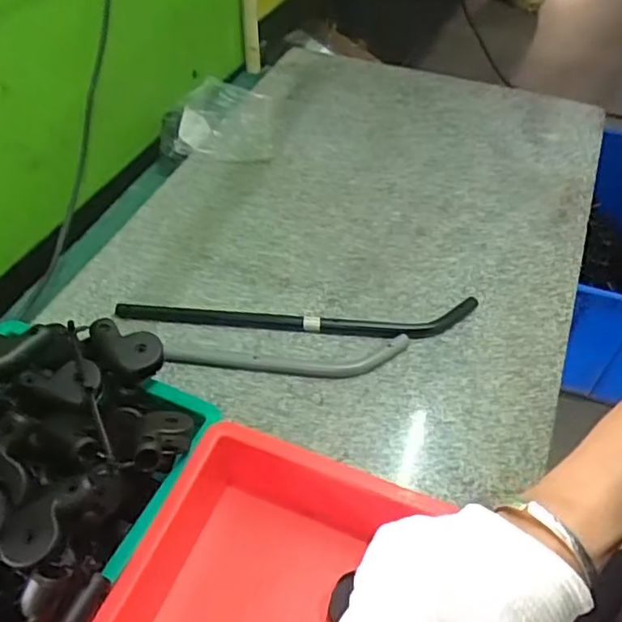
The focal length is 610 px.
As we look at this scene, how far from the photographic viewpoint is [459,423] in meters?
0.64

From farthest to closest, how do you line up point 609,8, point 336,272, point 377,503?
1. point 609,8
2. point 336,272
3. point 377,503

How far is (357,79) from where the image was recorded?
108.3cm

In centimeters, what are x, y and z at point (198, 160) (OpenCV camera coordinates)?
(-17.6, -23.3, 95.2)

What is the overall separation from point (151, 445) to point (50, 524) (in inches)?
3.44

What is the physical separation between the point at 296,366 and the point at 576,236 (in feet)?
1.40

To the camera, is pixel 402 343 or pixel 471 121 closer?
pixel 402 343

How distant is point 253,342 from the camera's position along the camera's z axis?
2.312ft

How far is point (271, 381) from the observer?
2.202 feet

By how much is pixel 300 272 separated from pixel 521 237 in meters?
0.30

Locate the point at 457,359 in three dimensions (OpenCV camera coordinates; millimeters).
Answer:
(165, 55, 689)

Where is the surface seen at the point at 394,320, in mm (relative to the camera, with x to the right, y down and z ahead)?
(98, 11, 719)

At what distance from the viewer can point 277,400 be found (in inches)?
25.95

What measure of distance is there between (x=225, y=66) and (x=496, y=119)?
0.48m

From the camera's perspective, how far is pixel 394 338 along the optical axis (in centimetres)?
70.1

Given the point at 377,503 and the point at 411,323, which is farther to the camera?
the point at 411,323

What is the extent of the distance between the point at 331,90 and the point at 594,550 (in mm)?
942

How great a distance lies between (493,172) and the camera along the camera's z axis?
0.90 meters

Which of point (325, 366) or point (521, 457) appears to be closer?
point (521, 457)

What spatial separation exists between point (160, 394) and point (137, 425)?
0.152 ft

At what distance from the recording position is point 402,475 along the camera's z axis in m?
0.60

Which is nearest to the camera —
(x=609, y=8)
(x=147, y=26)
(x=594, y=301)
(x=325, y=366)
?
(x=325, y=366)

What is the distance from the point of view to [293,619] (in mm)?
517
